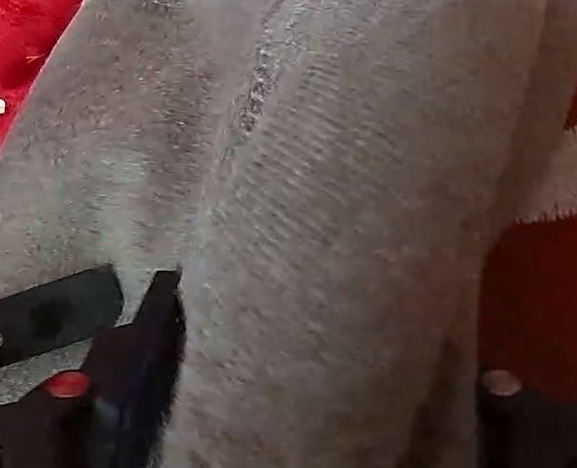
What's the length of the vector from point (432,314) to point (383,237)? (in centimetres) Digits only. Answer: 1.5
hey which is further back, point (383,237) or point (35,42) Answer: point (35,42)
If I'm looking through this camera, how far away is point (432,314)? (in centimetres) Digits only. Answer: 7.7
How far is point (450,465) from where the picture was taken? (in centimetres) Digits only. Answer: 7.2
